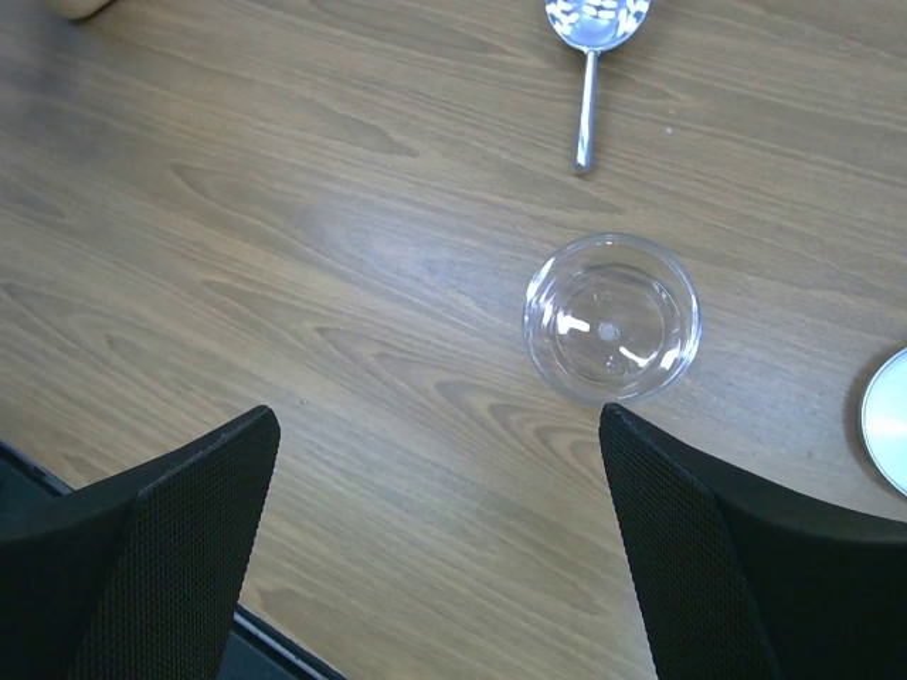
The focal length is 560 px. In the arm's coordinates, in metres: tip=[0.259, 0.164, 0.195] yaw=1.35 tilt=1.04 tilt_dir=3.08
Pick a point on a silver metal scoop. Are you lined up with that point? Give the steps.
Silver metal scoop: pixel (593, 27)
Spot straight below the gripper: (532, 421)
Error right in the image ≈ 0.047 m
Error up in the image ≈ 0.215 m
Image right, in the arm's axes = (cos(yaw), sin(yaw)) = (cos(1.35), sin(1.35)) = (0.219, 0.976)
Image up, in the arm's axes = (-sin(yaw), cos(yaw)) = (-0.976, 0.219)
Move = error right * image right + error up * image up = 0.047 * (0.219, 0.976) + 0.215 * (-0.976, 0.219) = (-0.200, 0.093) m
New position = tip + move = (0.259, 0.164) + (-0.200, 0.093) = (0.059, 0.257) m
Length of the move = sqrt((-0.200)^2 + 0.093^2) = 0.221 m
Lined up (within 0.02 m)? 0.221 >= 0.02, so no
